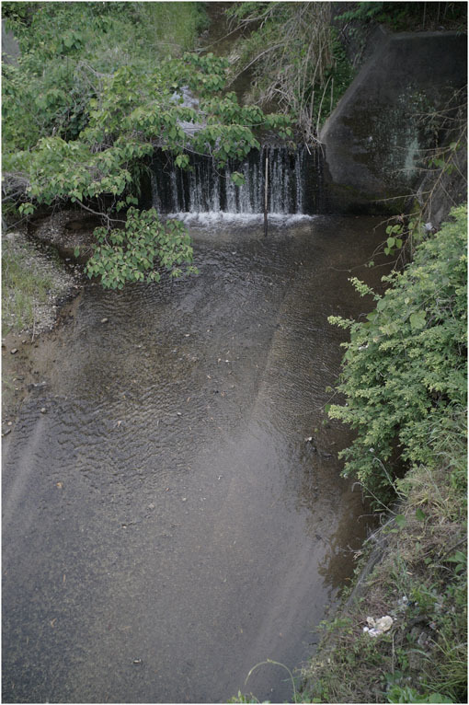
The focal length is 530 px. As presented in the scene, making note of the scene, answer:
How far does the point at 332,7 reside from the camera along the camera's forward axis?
914 centimetres

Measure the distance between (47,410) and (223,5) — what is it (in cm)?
1305

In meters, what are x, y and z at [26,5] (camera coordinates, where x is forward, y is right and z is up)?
(7.72, -3.05, 5.07)

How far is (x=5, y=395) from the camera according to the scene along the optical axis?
19.8 feet

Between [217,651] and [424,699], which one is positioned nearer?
[424,699]

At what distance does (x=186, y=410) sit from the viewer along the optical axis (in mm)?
5852

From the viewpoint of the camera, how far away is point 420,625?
3.00 m

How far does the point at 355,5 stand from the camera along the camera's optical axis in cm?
886

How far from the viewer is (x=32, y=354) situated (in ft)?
21.5

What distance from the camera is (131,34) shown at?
10.5 meters

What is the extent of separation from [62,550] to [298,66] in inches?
319

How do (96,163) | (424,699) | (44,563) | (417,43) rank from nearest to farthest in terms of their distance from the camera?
(424,699)
(44,563)
(96,163)
(417,43)

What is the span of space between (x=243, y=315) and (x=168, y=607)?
154 inches

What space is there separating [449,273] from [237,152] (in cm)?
423

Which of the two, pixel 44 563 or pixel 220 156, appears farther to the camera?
pixel 220 156

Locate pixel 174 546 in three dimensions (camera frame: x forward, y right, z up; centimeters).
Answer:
(462, -53, -170)

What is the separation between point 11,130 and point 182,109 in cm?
240

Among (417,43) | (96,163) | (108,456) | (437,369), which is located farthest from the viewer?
(417,43)

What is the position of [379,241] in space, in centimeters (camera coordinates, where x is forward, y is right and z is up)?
(834, 229, 175)

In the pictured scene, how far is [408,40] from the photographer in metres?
7.75

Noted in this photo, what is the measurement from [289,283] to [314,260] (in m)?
0.69

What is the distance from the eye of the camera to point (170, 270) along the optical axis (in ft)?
26.2
